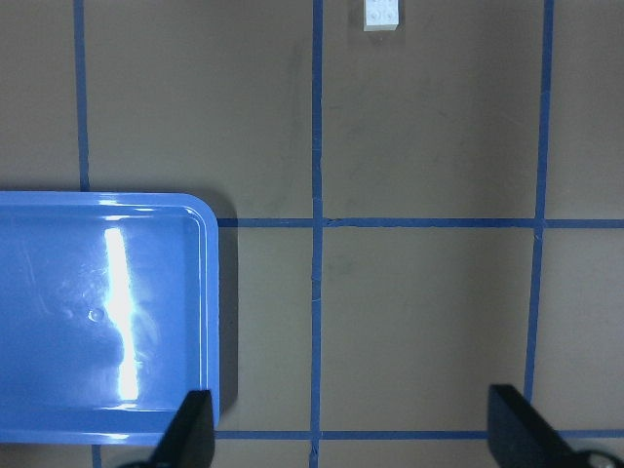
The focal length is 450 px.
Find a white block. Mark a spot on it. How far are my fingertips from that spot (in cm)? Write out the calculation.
Where the fingertips would meet: pixel (347, 397), depth ≈ 16.0 cm
White block: pixel (380, 17), depth ≈ 44.2 cm
Forward = object depth − fingertip depth = 44.2 − 16.0 = 28.2 cm
Right of the fingertips ≈ 5.3 cm
Down from the fingertips ≈ -26.9 cm
Total distance = √(forward² + right² + down²) = √(28.2² + 5.3² + (-26.9)²) = 39.3 cm
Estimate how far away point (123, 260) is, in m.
0.485
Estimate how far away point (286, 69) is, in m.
0.467
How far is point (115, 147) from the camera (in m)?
0.474
